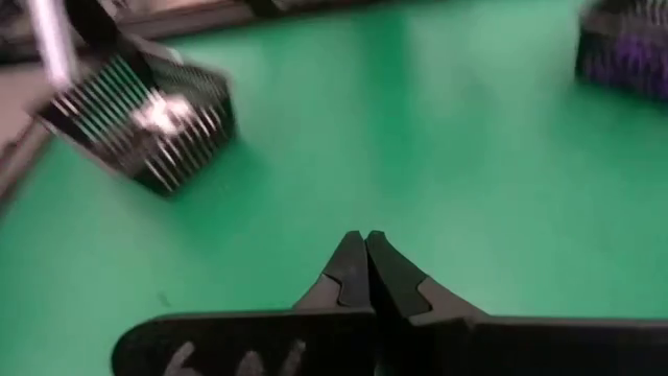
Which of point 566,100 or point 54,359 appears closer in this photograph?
point 54,359

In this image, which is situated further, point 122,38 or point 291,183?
point 122,38

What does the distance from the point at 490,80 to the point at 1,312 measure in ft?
1.34

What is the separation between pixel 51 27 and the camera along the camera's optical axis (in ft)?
1.19

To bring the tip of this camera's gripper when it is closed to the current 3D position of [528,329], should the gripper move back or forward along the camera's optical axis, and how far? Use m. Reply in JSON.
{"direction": "back", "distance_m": 0.074}

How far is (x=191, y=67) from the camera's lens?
289mm

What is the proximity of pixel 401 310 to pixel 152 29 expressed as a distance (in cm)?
49.3

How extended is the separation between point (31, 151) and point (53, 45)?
0.404 feet

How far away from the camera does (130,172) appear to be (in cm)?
23.4

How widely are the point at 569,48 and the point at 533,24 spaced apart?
0.05m

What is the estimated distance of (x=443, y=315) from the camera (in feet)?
0.19

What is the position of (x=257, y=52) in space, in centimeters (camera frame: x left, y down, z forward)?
(8.9, -15.1, 37.6)

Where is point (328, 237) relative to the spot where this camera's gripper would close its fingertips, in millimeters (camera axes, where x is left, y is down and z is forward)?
(16, 14, 118)

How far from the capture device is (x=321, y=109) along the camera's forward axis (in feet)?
0.99

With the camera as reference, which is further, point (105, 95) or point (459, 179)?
point (105, 95)

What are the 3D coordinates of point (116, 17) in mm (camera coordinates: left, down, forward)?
(295, -230, 449)

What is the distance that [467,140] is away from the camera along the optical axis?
0.26 m

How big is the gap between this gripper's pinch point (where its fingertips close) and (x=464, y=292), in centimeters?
11.2

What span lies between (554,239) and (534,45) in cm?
19.8

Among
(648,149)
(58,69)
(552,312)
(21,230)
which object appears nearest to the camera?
(552,312)

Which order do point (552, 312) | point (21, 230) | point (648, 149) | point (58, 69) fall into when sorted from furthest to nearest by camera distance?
1. point (58, 69)
2. point (21, 230)
3. point (648, 149)
4. point (552, 312)

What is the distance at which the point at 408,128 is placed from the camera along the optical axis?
0.894 ft

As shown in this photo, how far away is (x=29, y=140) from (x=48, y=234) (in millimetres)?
142

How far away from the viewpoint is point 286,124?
0.978 feet

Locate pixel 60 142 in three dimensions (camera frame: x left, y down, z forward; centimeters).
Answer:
(27.9, -4.7, 33.8)

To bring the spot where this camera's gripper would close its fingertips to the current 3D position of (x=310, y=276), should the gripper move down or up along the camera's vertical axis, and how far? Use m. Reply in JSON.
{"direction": "down", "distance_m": 0.036}

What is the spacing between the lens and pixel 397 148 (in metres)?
0.26
